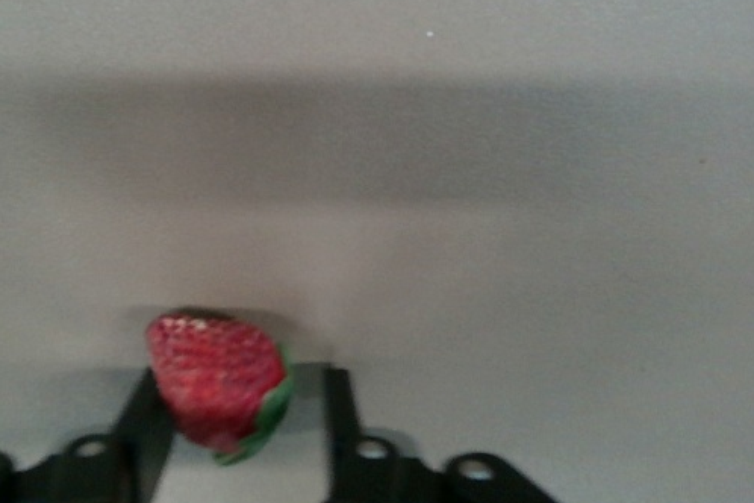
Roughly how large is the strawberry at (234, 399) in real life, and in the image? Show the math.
Physical span ≈ 3.8 cm
Edge pixels: (190, 309), (259, 449)
Span in the image = √((259 − 190)² + (449 − 309)²) = 156 px
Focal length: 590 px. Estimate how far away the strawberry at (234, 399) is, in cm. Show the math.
Distance = focal length × physical span / span in the image = 590 × 3.8 / 156 = 14.4 cm
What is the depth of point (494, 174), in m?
0.145
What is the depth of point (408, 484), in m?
0.112
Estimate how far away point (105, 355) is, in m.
0.152
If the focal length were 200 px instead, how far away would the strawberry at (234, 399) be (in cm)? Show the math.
Distance = focal length × physical span / span in the image = 200 × 3.8 / 156 = 4.9 cm
